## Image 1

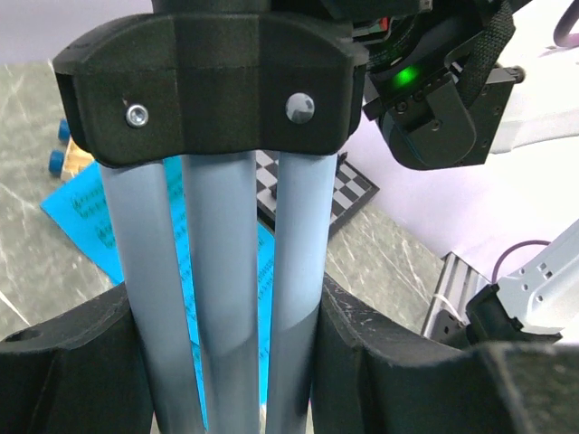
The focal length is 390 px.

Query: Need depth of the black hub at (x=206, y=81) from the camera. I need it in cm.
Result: 7.3 cm
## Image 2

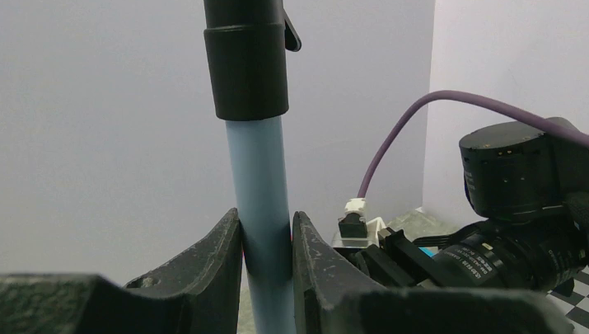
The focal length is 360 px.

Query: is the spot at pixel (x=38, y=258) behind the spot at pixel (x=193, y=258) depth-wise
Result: yes
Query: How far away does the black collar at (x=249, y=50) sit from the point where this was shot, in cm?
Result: 10.5 cm
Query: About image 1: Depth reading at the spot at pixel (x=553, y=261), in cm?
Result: 41.2 cm
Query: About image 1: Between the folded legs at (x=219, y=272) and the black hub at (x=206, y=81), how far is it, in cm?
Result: 4.6 cm
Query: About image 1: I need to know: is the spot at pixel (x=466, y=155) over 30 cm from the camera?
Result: no
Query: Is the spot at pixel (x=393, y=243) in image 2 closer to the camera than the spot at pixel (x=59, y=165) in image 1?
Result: yes
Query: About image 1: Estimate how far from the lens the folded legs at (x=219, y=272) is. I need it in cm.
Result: 9.6 cm
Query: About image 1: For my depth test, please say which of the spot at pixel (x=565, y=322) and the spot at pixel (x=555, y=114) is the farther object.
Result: the spot at pixel (x=565, y=322)
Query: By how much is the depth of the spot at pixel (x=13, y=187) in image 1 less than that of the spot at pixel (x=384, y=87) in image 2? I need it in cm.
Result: 35.9 cm
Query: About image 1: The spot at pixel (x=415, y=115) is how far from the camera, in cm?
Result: 21.7 cm
